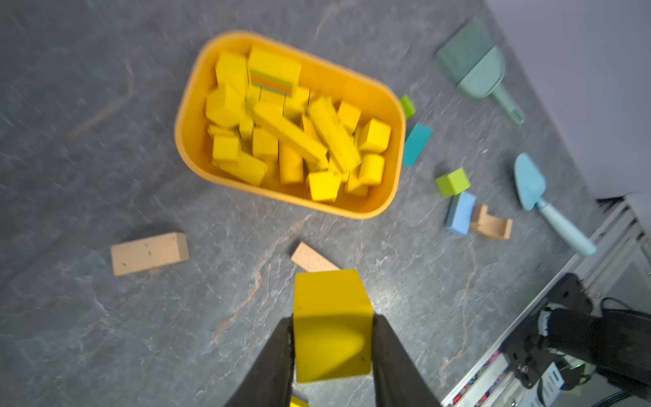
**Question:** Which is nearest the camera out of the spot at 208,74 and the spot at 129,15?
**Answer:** the spot at 208,74

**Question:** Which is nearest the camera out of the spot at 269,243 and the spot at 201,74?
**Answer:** the spot at 201,74

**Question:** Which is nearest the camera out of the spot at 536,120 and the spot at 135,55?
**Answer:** the spot at 135,55

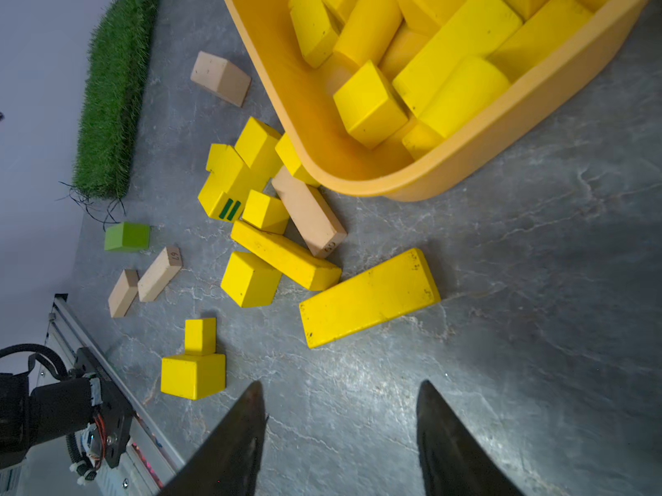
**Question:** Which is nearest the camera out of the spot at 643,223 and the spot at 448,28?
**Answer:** the spot at 643,223

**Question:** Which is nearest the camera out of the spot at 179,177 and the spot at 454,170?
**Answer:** the spot at 454,170

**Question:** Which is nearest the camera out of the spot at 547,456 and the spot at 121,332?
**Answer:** the spot at 547,456

